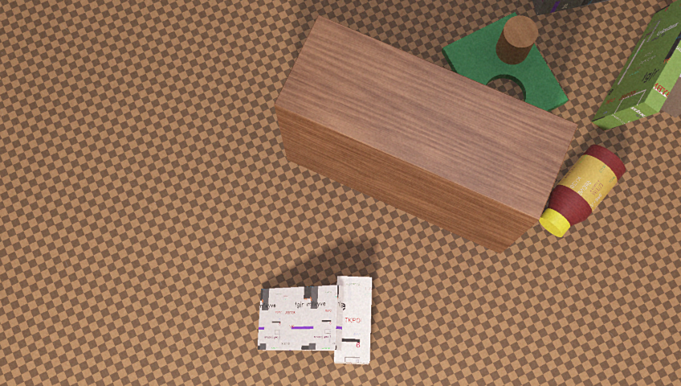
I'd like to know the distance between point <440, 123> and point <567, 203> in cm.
21 cm

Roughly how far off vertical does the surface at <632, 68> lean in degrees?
14 degrees

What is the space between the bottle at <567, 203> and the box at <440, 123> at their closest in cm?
2 cm

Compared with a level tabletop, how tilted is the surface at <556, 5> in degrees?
90 degrees

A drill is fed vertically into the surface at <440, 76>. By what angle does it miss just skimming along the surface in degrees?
90 degrees

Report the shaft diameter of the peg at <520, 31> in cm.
4 cm

